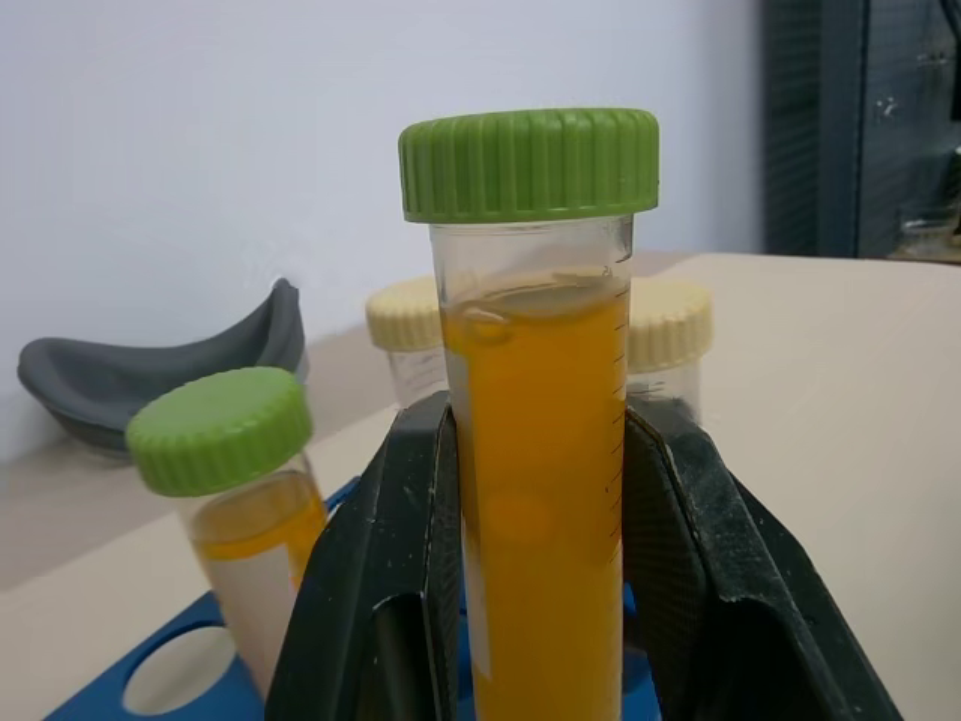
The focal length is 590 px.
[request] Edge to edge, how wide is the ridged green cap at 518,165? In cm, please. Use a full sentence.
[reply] The real-world width of the ridged green cap at 518,165 is close to 1.2 cm.
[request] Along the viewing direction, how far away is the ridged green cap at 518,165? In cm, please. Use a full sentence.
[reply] The range from the camera to the ridged green cap at 518,165 is 6.4 cm.
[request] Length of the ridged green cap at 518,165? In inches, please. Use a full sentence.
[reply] At full length, the ridged green cap at 518,165 measures close to 1.2 in.
